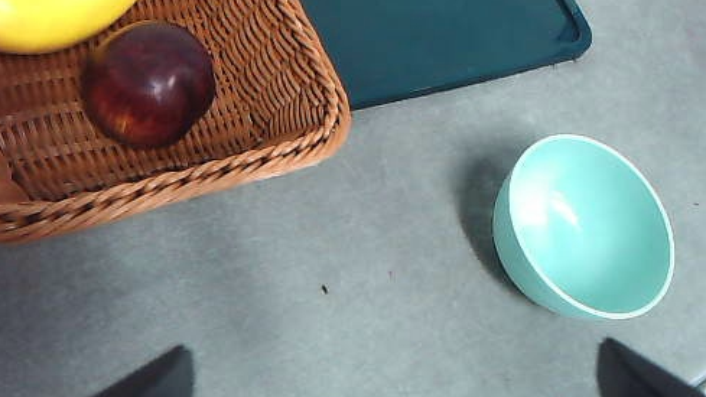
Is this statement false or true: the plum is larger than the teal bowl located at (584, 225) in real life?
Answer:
false
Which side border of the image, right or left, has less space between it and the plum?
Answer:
left
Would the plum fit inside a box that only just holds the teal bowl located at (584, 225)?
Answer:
yes
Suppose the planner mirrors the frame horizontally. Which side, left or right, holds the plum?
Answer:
right
